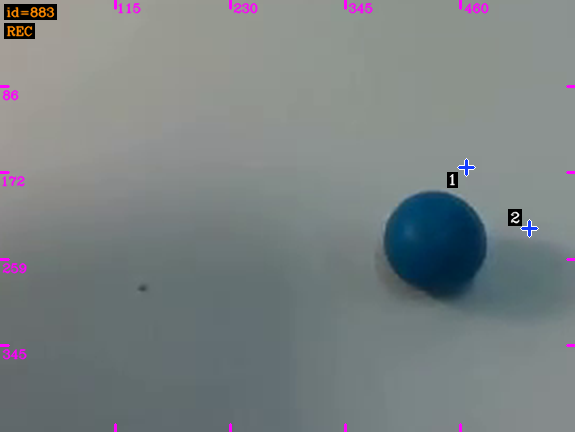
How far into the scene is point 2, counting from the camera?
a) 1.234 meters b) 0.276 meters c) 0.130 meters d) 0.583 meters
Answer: d) 0.583 meters
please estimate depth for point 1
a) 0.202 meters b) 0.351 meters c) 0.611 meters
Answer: c) 0.611 meters
